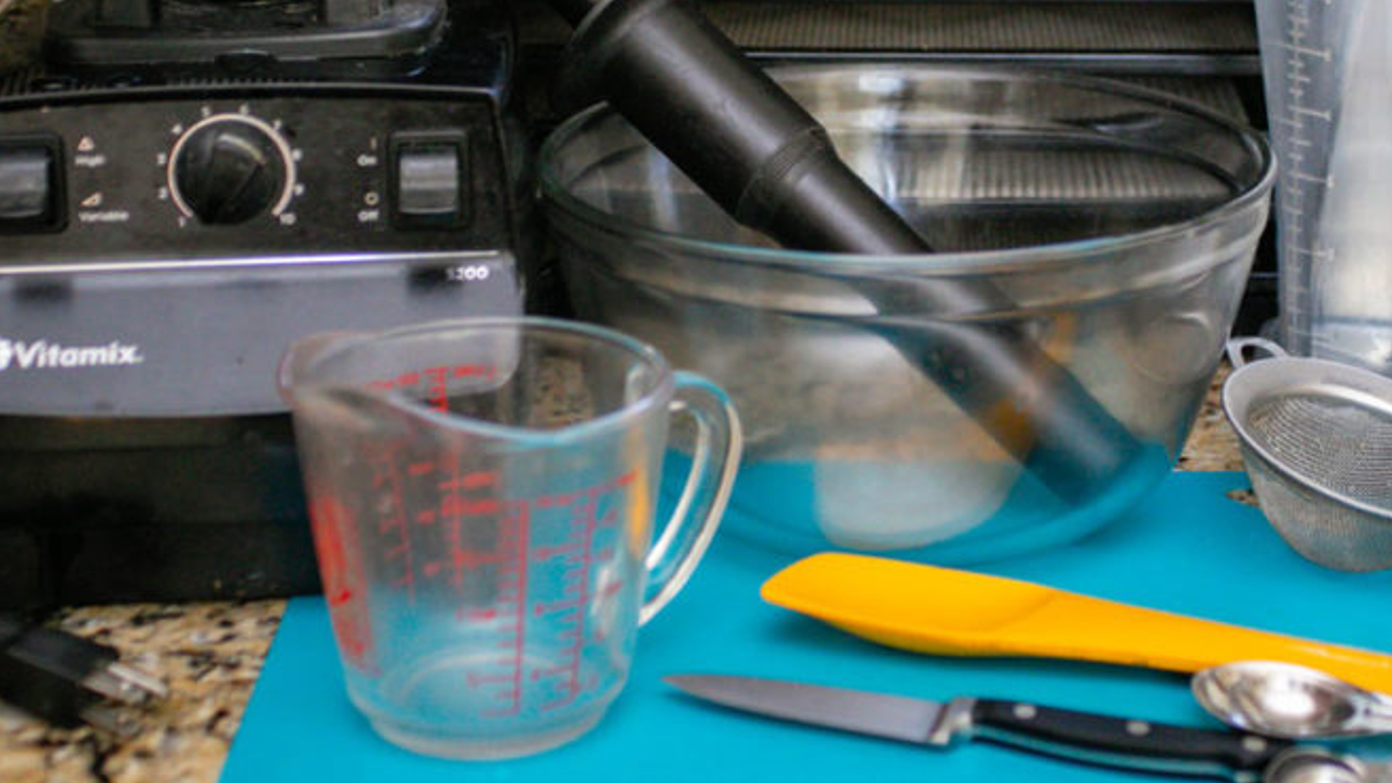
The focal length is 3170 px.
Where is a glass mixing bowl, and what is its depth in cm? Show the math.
Position in the image: (845, 338)
Edge pixels: (578, 312), (1248, 266)
Size in pixels = √((1248 - 578)² + (312 - 266)²) = 672 px
True size ≈ 22.0 cm
Depth = focal length · true size / size in pixels = 3170 · 22.0 / 672 = 103.8 cm
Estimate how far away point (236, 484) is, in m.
1.001
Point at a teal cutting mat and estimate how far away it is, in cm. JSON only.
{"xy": [847, 777], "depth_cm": 93.5}
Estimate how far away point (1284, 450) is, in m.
1.061
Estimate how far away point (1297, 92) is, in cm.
111.4
